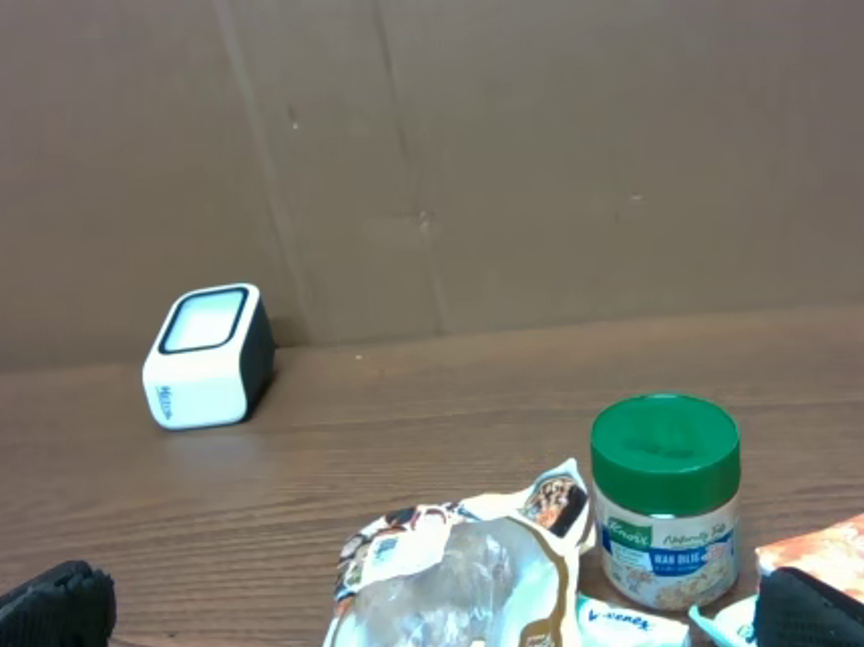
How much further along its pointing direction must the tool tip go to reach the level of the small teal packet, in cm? 11.9
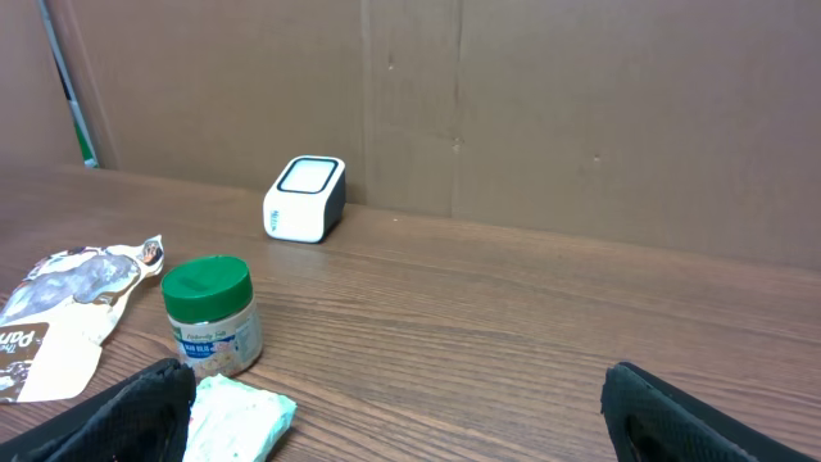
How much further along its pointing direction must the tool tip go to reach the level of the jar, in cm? 19.9
